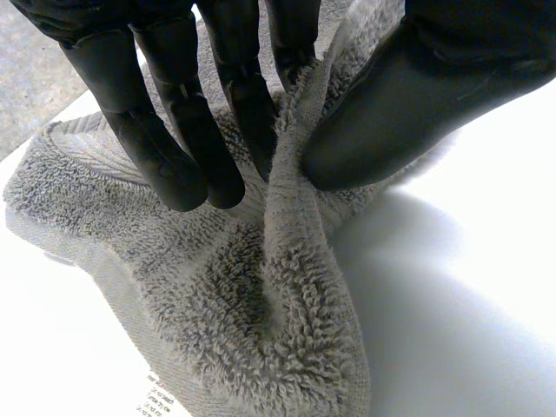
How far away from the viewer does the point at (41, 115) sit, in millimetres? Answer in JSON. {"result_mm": 598}
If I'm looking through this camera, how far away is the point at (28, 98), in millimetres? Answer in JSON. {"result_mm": 579}
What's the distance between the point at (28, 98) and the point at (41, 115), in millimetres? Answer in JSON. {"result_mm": 32}
